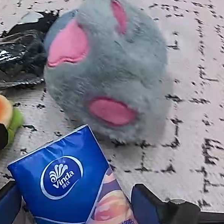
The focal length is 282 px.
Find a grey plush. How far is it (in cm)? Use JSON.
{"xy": [108, 71], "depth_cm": 15.2}
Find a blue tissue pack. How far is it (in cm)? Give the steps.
Pixel: (78, 196)
Edge pixels: (35, 223), (117, 180)
Apparent span = √((117 - 35)² + (223 - 180)²) = 93 px
Actual span ≈ 4.6 cm
Distance = focal length × actual span / apparent span = 282 × 4.6 / 93 = 13.9 cm
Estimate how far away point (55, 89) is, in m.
0.18
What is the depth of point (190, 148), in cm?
18.0
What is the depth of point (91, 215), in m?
0.13
